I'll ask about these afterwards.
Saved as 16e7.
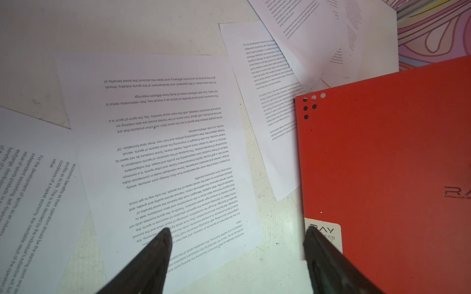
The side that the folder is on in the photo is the right.
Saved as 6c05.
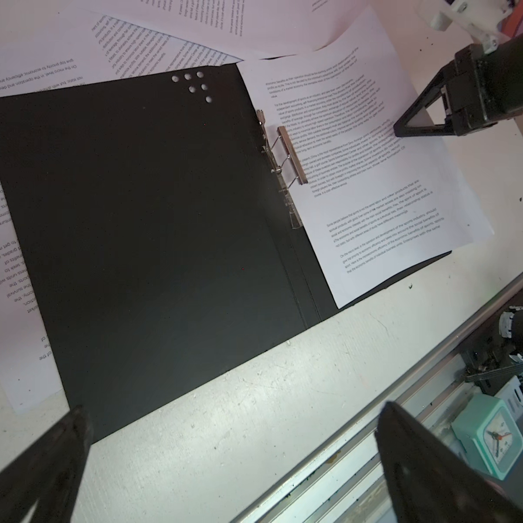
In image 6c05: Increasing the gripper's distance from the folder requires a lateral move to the right.
